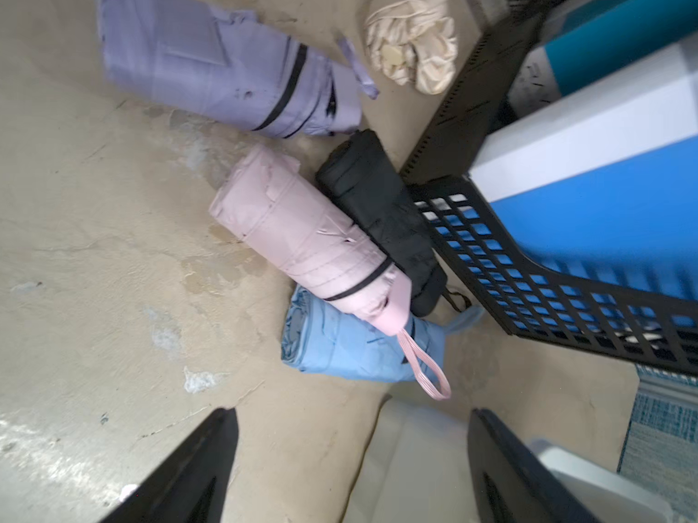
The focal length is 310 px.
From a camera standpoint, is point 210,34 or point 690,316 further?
point 690,316

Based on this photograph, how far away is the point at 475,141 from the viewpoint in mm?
232

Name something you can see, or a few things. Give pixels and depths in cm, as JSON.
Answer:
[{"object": "pink umbrella", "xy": [306, 235], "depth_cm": 19.1}]

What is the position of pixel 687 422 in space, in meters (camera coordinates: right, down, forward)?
(0.683, 0.304, 0.619)

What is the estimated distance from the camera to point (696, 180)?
17.7 cm

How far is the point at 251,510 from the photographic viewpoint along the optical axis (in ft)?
0.774

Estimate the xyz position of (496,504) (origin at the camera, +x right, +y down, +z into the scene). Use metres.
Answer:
(0.040, 0.062, 0.086)

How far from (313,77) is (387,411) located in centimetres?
26.5

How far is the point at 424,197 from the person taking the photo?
26.6cm

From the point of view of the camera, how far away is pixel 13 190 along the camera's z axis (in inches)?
6.53

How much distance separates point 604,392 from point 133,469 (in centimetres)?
71.4

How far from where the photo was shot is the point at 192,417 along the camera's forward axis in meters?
0.213

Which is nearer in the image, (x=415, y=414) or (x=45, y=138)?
(x=45, y=138)

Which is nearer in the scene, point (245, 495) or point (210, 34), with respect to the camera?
point (210, 34)

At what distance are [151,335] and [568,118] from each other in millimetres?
292

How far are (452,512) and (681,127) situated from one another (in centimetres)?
24.2

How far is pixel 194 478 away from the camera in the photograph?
0.216 feet

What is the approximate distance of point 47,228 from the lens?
17.3 centimetres
